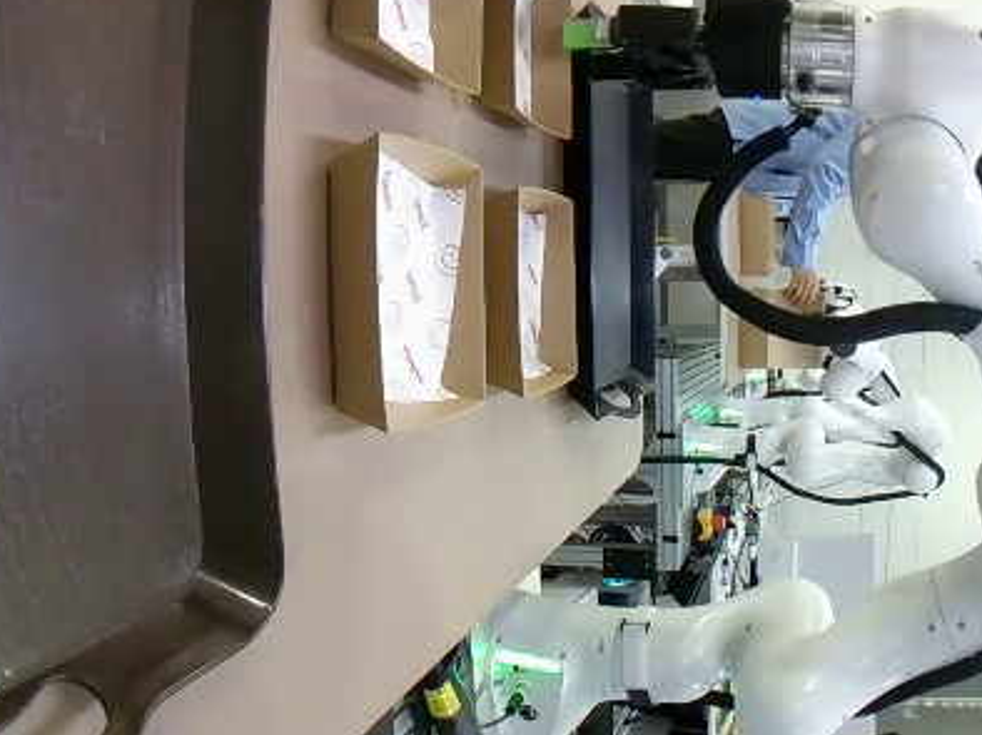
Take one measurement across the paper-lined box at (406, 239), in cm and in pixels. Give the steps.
Actual span ≈ 15.7 cm
Endpoints: (404, 137), (411, 429)
Apparent span = √((411 - 404)² + (429 - 137)²) = 292 px
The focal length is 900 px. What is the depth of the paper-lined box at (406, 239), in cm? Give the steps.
Depth = focal length × actual span / apparent span = 900 × 15.7 / 292 = 48.4 cm
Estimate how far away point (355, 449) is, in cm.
45.0
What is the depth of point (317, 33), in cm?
38.7
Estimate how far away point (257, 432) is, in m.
0.327
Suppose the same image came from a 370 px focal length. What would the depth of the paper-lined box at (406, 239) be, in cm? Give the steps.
Depth = focal length × actual span / apparent span = 370 × 15.7 / 292 = 19.9 cm
